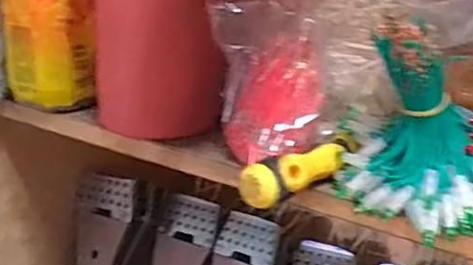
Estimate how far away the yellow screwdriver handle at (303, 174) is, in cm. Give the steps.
Opposite edges: (238, 191), (357, 147)
Real size ≈ 7.8 cm
Apparent size = √((357 - 238)² + (191 - 147)²) = 127 px
Focal length ≈ 610 px
Distance from the camera = focal length · real size / apparent size = 610 · 7.8 / 127 = 37.5 cm
